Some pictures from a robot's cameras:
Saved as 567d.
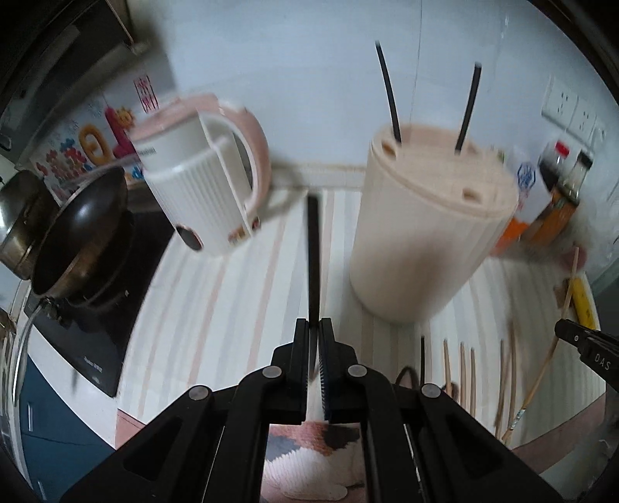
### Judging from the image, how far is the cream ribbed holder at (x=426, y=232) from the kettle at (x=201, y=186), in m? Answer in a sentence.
I get 0.253 meters.

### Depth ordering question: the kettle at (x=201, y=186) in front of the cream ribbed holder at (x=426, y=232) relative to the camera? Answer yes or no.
no

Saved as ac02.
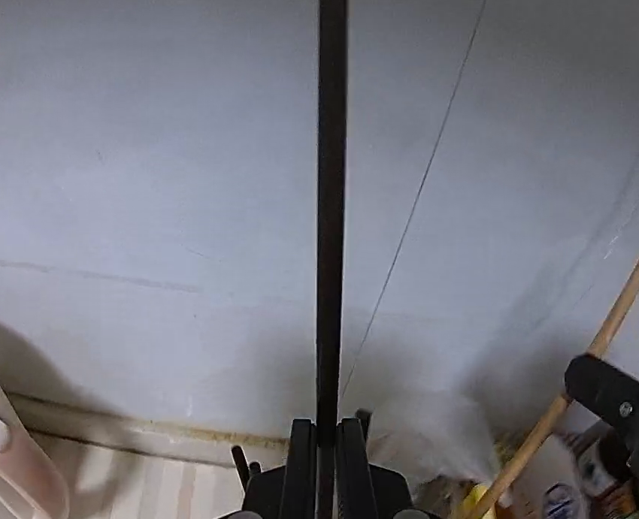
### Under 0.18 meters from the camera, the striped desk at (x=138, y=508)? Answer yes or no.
no

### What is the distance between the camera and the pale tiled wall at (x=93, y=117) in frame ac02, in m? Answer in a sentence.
The pale tiled wall at (x=93, y=117) in frame ac02 sits about 0.214 meters away.

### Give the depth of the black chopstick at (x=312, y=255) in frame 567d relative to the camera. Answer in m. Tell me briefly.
About 0.123 meters from the camera.

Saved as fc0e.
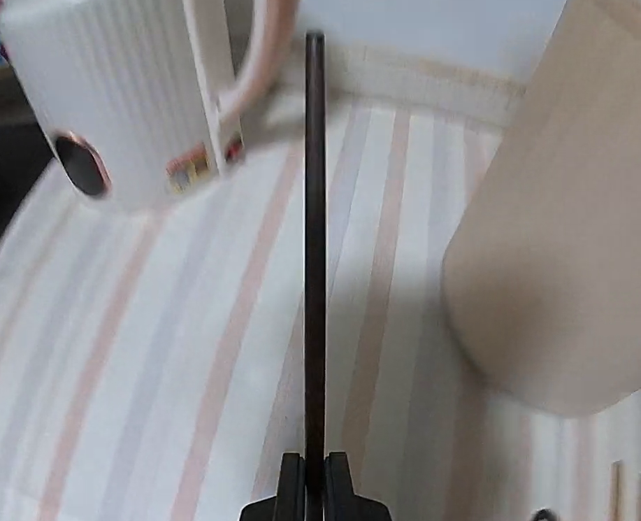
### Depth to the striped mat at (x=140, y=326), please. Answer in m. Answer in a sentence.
It's 0.245 meters away.

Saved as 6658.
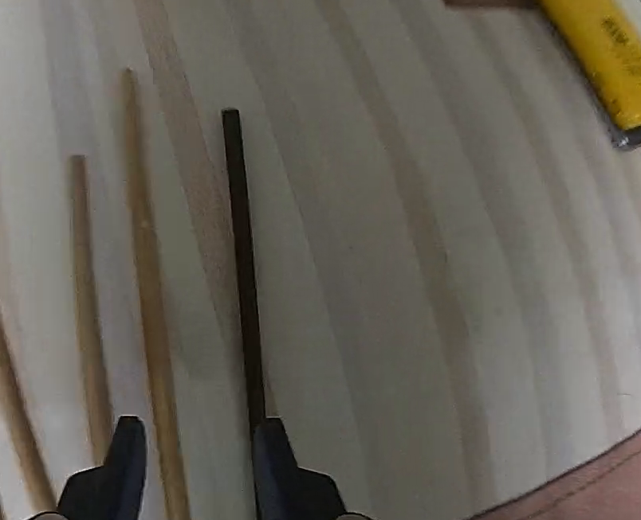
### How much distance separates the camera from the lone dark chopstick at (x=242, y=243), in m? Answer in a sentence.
The lone dark chopstick at (x=242, y=243) sits about 0.155 meters away.

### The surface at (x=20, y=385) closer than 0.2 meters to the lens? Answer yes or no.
yes

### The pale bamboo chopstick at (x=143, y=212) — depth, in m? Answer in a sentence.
That's 0.151 meters.

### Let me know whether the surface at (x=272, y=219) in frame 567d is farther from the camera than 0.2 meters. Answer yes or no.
yes

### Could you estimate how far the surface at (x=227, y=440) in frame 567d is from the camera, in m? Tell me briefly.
Roughly 0.044 meters from the viewpoint.

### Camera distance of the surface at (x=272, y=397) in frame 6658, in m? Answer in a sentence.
It's about 0.147 meters away.

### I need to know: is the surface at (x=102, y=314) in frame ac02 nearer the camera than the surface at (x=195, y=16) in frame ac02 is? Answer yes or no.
no

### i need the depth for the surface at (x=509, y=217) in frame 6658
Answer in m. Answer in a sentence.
It's 0.179 meters away.

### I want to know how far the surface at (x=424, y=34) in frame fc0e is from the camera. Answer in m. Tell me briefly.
0.325 meters, roughly.

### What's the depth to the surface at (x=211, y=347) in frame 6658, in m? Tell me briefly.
Approximately 0.146 meters.

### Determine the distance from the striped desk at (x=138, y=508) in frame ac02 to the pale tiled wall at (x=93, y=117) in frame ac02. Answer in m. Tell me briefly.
Straight line: 0.343 meters.

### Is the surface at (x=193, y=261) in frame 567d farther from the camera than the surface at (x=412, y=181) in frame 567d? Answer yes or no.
yes

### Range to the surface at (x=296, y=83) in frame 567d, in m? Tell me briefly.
0.273 meters or so.

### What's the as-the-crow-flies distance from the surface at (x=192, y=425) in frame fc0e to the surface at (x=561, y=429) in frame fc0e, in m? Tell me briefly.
0.220 meters or so.

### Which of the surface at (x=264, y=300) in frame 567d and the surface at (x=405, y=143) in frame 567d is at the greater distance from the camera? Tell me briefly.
The surface at (x=264, y=300) in frame 567d.

